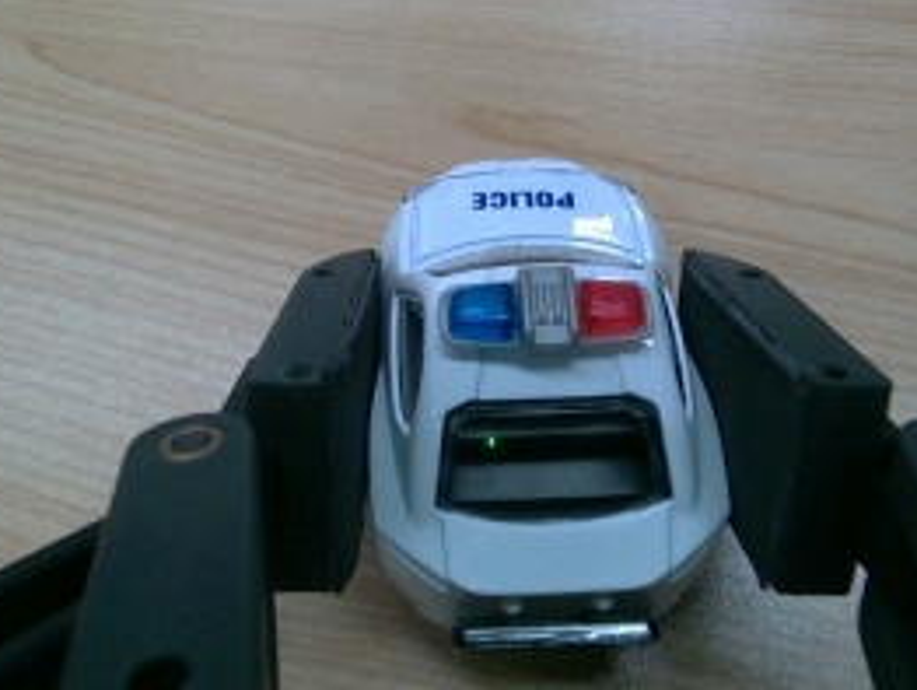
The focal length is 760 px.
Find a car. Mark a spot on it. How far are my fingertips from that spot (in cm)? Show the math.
Where the fingertips would meet: pixel (524, 313), depth ≈ 11.2 cm
Car: pixel (544, 453), depth ≈ 7.0 cm
Ahead = object depth - fingertip depth = 7.0 - 11.2 = -4.2 cm
Right of the fingertips ≈ -0.1 cm
Down from the fingertips ≈ 1.1 cm
Distance = sqrt(ahead^2 + right^2 + down^2) = sqrt((-4.2)^2 + (-0.1)^2 + 1.1^2) = 4.3 cm
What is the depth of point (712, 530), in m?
0.068
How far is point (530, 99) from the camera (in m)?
0.141
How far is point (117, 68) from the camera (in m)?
0.149
